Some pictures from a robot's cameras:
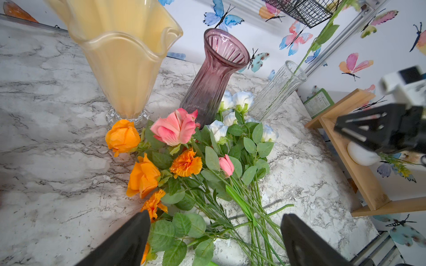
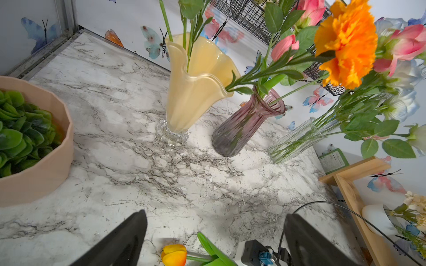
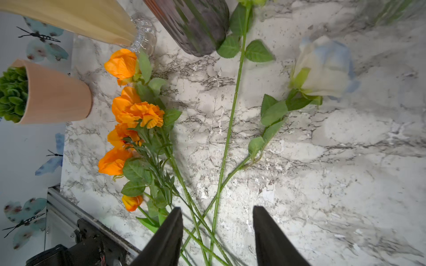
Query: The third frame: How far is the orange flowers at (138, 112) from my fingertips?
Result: 21.6 cm
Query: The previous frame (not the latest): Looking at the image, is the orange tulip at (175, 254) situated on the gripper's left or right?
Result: left
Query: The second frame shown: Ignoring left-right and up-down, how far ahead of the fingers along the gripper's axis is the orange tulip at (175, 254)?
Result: 7.0 cm
